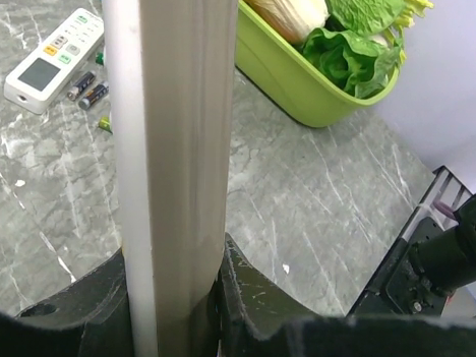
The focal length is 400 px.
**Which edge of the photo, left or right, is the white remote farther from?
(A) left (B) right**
(B) right

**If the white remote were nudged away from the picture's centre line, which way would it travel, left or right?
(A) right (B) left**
(B) left

